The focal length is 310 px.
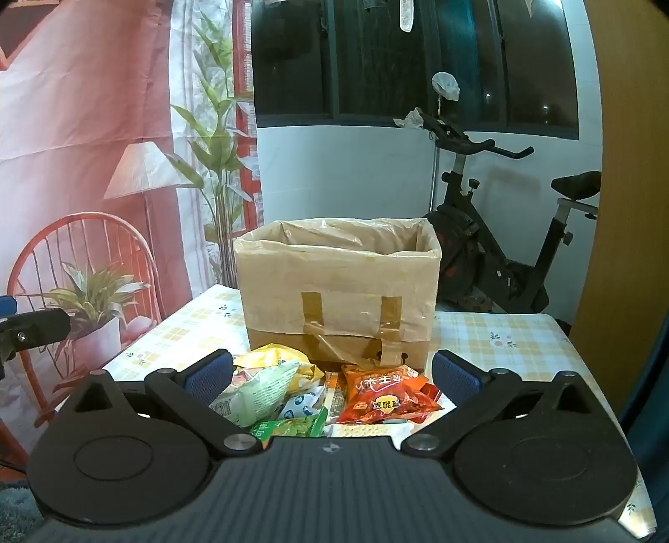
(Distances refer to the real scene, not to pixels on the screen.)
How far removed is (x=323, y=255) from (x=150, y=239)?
49.3cm

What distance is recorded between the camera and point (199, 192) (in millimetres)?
789

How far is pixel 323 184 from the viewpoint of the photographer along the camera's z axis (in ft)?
4.808

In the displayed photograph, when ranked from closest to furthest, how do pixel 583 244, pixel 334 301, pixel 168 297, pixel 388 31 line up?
1. pixel 334 301
2. pixel 168 297
3. pixel 583 244
4. pixel 388 31

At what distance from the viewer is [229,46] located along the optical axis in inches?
29.60

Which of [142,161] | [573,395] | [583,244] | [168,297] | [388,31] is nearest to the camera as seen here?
[573,395]

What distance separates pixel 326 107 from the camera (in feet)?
4.875

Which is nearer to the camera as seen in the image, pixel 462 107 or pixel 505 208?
pixel 505 208

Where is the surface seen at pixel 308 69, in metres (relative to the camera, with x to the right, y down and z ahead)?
(-0.118, -1.092, 1.384)

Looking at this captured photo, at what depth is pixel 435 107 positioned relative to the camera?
5.526ft

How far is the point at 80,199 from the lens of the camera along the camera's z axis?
456 mm

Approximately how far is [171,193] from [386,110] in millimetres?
1412

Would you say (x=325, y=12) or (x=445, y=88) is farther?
(x=445, y=88)

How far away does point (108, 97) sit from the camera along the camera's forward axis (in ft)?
1.483

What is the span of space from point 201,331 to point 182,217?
1.052 feet

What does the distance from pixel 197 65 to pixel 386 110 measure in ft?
4.135

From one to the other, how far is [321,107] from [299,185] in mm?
484

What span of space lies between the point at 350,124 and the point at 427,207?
2.274 ft

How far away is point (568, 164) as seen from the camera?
1017 millimetres

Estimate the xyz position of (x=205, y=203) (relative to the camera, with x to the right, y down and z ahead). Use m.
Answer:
(-0.358, -0.207, 0.821)

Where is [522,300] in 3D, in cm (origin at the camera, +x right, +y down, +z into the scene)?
(83.0, 11.0, 116.9)

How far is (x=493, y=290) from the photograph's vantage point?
4.286 feet
